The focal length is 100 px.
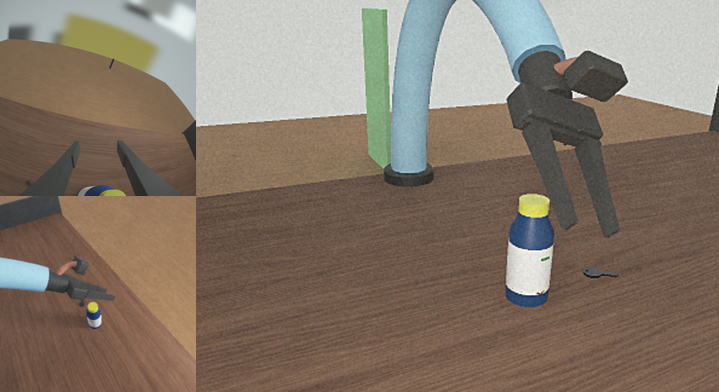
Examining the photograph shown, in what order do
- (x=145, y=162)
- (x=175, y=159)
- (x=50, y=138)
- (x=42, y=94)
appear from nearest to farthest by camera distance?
(x=50, y=138) < (x=145, y=162) < (x=175, y=159) < (x=42, y=94)

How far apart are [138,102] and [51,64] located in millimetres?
2170

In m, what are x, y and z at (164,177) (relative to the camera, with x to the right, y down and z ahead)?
(0.197, 0.232, 0.191)

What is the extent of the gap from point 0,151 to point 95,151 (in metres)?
0.223

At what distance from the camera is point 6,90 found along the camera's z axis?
1125 mm

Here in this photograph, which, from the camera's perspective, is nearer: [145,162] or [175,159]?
[145,162]

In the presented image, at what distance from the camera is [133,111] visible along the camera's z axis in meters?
1.780

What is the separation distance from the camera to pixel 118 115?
5.096ft

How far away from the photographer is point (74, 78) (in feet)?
6.457

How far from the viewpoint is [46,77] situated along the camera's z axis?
1710mm

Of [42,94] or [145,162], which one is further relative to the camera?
[42,94]

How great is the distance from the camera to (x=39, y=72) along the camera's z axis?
1.750m

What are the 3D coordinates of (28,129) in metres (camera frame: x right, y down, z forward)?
(-0.165, 0.072, 0.200)

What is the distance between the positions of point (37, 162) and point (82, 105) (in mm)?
1308

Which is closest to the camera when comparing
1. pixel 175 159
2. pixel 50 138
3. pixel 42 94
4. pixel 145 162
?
pixel 50 138

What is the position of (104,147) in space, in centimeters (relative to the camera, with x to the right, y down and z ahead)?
(1.5, 12.2, 23.4)

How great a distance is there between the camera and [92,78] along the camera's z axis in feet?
7.225

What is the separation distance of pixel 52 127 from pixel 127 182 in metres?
0.224

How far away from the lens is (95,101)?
1.641 metres

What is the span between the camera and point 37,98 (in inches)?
49.89

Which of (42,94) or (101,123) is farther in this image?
(42,94)

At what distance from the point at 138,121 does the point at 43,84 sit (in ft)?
5.572

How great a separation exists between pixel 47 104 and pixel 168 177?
139.9 centimetres
